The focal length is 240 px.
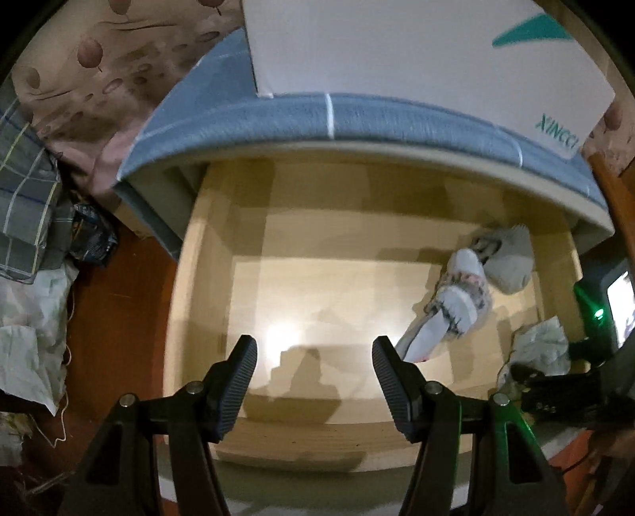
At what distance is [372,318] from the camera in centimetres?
22.0

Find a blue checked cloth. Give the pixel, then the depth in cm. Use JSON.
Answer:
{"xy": [397, 115], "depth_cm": 10.8}

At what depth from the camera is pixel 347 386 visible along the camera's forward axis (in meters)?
0.199

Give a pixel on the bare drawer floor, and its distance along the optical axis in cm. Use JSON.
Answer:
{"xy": [318, 294], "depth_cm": 22.7}

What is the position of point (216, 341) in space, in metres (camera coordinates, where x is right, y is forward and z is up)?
(-0.083, 0.191, -0.059)

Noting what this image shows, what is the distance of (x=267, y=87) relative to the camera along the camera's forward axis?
11.5 cm

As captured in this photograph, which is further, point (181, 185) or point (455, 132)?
point (181, 185)

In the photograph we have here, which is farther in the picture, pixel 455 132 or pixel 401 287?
pixel 401 287

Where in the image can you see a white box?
[417, 52]

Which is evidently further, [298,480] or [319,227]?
[319,227]

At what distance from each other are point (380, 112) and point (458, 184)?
0.775 ft

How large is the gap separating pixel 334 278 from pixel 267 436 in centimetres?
15.2

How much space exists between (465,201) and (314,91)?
0.248m

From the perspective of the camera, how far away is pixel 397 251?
242 mm

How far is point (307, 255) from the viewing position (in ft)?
0.790

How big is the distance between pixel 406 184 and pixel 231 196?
0.203 m

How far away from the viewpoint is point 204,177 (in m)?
0.193

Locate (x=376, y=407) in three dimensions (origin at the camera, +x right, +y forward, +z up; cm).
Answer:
(5.7, 19.2, -12.2)

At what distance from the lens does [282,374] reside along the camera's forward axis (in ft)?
0.665

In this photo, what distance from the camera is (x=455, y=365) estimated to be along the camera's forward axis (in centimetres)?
20.2
